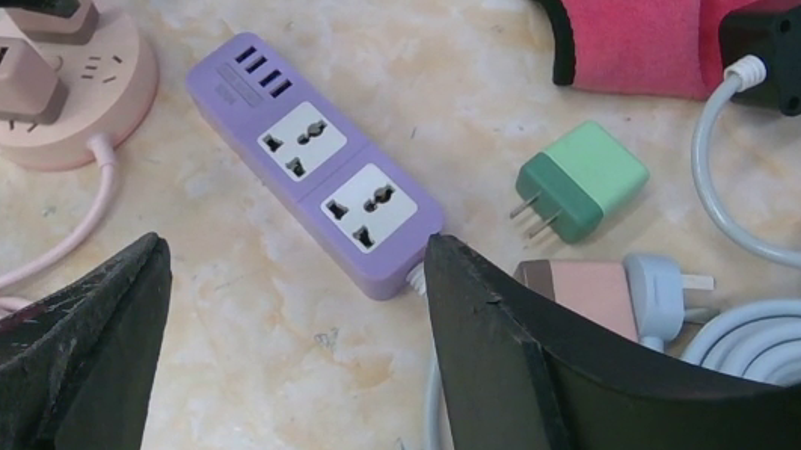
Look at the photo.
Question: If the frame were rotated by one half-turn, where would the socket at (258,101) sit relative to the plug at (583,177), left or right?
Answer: Right

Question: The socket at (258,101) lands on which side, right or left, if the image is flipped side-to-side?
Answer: Right

